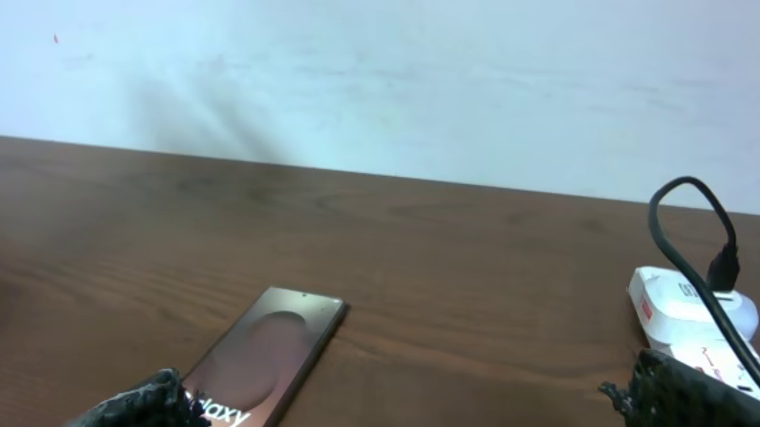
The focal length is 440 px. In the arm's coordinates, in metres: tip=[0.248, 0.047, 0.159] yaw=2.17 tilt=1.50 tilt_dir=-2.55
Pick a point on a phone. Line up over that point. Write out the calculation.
Phone: at (245, 379)
Where the gripper would land: below the picture
Gap right in the picture ≈ -0.101 m
Gap up in the picture ≈ 0.153 m
Picture right, in the arm's axes = (cos(yaw), sin(yaw)) = (cos(2.17), sin(2.17)) = (-0.564, 0.826)
Picture up, in the arm's axes = (-sin(yaw), cos(yaw)) = (-0.826, -0.564)
Move = gap right × picture right + gap up × picture up = -0.101 × (-0.564, 0.826) + 0.153 × (-0.826, -0.564) = (-0.069, -0.170) m
New position = tip + move = (0.248, 0.047) + (-0.069, -0.170) = (0.179, -0.123) m
Length of the move = √((-0.069)² + (-0.170)²) = 0.183 m
Already lined up (within 0.02 m)? 0.183 ≥ 0.02, so no
